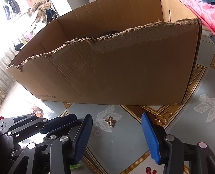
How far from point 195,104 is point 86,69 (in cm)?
14.2

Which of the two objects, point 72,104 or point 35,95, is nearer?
point 72,104

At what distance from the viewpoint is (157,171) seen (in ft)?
0.313

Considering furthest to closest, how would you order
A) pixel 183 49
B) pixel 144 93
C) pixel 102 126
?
pixel 102 126
pixel 144 93
pixel 183 49

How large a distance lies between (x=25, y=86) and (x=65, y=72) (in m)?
0.150

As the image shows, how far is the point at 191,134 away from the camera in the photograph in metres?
0.102

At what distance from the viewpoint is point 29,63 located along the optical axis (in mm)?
125

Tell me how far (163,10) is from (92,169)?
31.0 cm

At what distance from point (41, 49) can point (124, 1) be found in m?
0.235

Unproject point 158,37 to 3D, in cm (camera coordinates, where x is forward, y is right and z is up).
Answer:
(6.8, 3.4, 3.4)

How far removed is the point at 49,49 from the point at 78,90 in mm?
205

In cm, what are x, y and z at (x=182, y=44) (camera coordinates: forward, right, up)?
(6.7, 5.3, 3.0)

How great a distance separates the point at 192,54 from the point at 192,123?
0.089 meters

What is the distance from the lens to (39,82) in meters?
0.166

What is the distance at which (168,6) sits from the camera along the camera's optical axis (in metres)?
0.131

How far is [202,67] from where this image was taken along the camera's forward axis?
0.457ft

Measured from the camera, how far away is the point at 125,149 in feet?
0.414

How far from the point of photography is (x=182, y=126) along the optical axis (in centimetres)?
11.4

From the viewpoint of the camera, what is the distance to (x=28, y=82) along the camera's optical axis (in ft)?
0.593

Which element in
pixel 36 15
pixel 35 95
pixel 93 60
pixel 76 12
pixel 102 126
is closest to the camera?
pixel 93 60

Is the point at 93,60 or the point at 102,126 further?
the point at 102,126

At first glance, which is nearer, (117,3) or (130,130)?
(130,130)

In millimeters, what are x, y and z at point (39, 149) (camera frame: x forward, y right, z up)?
(67, -52, -46)
